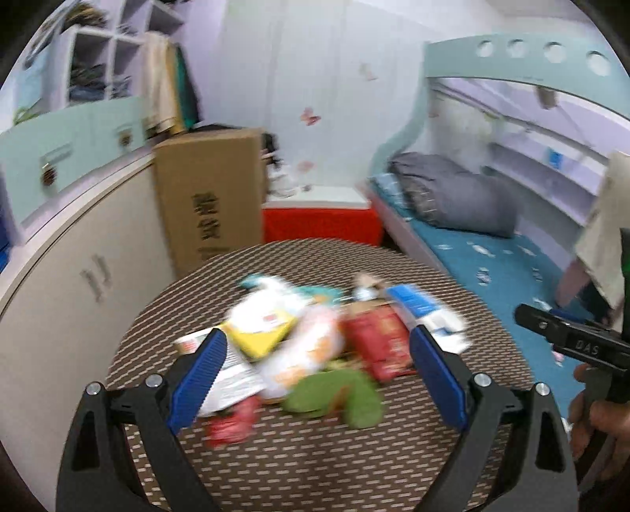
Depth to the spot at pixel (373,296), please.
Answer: 12.2 inches
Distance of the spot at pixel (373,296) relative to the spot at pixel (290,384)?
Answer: 6.5 inches
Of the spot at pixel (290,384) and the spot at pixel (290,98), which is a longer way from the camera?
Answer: the spot at pixel (290,98)
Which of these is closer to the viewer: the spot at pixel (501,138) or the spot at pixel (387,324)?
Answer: the spot at pixel (387,324)
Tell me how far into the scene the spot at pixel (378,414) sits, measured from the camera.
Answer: 7.4 inches
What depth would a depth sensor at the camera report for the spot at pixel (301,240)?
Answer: 17.8 inches
